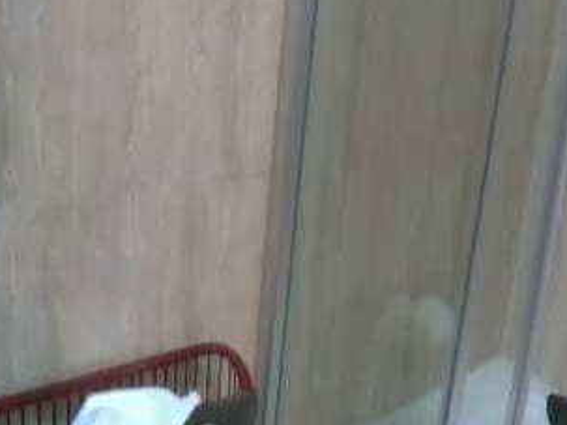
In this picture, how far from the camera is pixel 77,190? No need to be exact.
Looks like 90 cm.
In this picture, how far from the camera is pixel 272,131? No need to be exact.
Looks like 104 cm.
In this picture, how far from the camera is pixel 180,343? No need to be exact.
Looks like 104 cm.
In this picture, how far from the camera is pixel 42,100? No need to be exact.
Looks like 85 cm.
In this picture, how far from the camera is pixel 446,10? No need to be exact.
Looks like 79 cm.
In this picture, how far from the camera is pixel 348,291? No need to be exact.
Looks like 98 cm.
